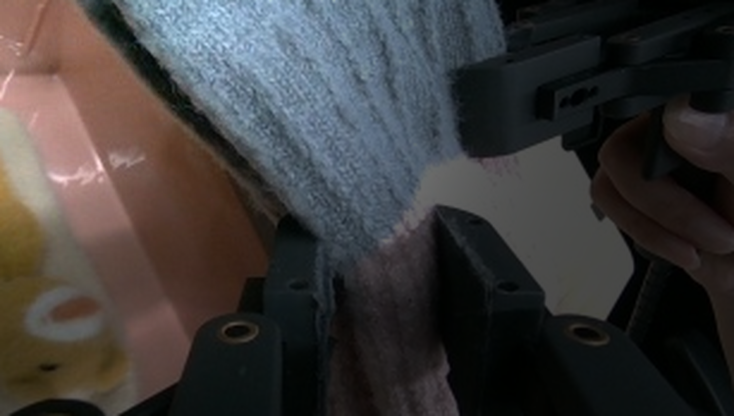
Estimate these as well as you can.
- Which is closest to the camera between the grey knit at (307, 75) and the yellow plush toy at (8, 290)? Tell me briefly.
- The grey knit, it seems.
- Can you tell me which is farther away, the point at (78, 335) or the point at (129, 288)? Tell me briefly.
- The point at (129, 288) is the farther one.
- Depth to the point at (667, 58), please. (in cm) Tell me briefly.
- It's roughly 14 cm from the lens.
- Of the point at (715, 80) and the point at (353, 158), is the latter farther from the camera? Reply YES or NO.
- NO
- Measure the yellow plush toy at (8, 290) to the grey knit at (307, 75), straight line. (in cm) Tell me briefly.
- 13 cm or so.
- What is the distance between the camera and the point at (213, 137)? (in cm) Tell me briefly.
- I'd estimate 9 cm.
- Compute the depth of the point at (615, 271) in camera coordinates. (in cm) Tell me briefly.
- Looks like 59 cm.
